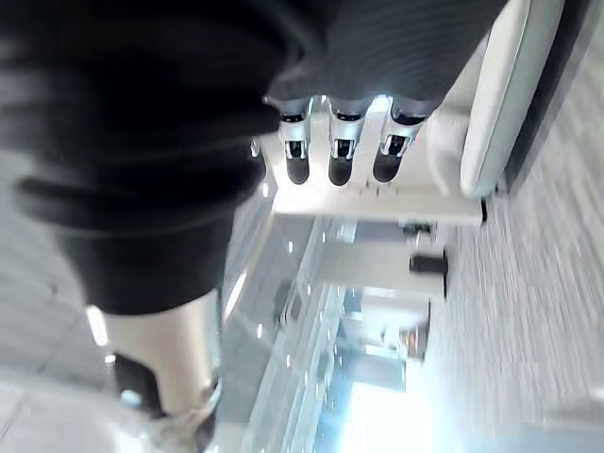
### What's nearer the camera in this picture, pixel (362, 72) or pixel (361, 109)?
pixel (362, 72)

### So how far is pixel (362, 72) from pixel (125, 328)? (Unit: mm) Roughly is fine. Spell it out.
eighty-five millimetres

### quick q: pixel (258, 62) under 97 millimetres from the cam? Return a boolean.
true

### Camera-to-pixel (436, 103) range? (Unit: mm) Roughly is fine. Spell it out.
eighty-eight millimetres

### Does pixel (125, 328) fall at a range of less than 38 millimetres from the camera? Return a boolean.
false

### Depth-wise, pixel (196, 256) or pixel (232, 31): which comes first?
pixel (232, 31)

